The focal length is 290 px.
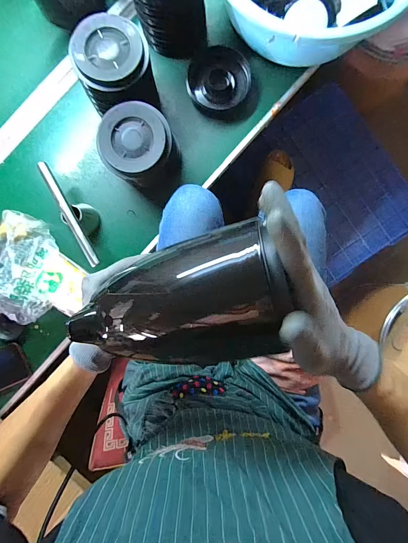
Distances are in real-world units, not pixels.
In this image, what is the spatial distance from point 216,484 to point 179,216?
0.346 metres

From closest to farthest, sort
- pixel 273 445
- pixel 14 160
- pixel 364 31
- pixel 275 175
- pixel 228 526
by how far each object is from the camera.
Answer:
pixel 228 526 < pixel 273 445 < pixel 364 31 < pixel 14 160 < pixel 275 175

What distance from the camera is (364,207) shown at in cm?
93.9

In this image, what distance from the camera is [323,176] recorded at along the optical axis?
0.960 meters

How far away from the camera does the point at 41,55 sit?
0.691 meters

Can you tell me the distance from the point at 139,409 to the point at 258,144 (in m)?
0.801

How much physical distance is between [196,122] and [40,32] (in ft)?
1.445

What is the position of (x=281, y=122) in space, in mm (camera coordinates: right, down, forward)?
(258, -495, 962)

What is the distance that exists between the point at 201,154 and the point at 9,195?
15.33 inches

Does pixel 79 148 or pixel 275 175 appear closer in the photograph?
pixel 79 148

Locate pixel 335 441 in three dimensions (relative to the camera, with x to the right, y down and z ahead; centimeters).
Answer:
(57.8, 74.5, 126.8)

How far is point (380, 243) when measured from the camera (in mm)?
936

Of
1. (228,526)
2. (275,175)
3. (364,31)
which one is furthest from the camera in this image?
(275,175)

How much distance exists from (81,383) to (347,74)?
128.5 centimetres

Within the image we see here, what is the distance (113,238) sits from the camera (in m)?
0.573

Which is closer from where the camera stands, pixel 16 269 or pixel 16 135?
pixel 16 269

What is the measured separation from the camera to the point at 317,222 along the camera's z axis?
46.9 cm

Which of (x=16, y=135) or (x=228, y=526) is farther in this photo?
(x=16, y=135)

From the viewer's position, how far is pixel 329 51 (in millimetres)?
514

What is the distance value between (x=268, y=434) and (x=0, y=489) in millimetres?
299

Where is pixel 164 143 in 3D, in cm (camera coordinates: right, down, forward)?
(-6.4, -20.8, 47.4)

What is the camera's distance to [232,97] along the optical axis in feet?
1.900

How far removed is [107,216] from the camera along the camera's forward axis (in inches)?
22.69
